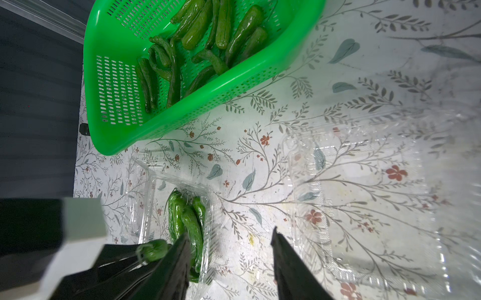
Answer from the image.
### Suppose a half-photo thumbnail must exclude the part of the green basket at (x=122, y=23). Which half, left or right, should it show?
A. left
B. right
B. right

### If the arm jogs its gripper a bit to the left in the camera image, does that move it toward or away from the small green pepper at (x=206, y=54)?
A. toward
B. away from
A. toward

